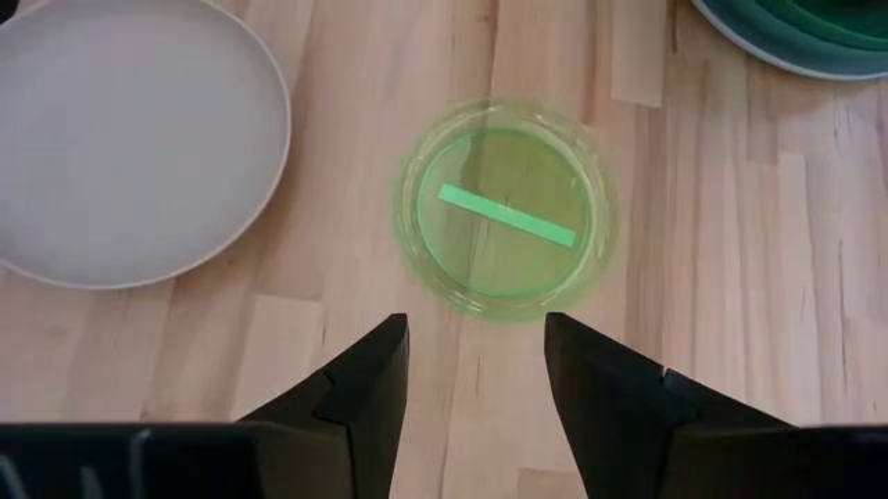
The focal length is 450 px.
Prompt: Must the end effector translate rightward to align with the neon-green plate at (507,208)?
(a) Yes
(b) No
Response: a

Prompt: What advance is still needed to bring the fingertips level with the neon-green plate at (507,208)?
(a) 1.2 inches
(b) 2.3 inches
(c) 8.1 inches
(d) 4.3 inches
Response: c

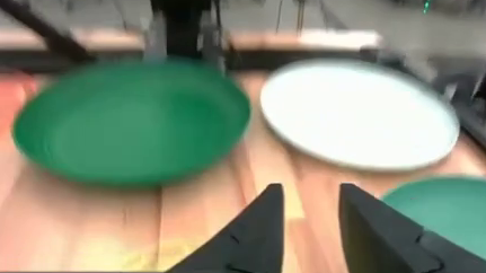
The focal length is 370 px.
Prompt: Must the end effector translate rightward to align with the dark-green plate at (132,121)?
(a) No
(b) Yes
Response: a

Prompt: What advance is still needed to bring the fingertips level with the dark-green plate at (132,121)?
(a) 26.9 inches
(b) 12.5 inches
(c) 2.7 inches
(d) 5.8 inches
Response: b

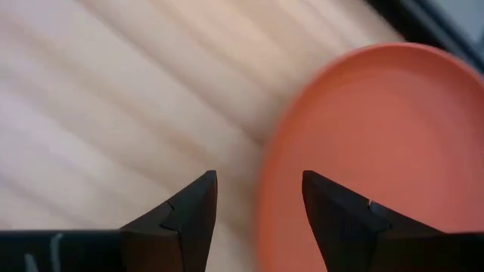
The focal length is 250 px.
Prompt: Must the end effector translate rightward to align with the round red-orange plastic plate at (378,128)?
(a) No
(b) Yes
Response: b

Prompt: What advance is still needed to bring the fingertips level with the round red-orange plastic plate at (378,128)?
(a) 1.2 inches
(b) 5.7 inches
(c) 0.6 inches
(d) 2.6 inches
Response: d

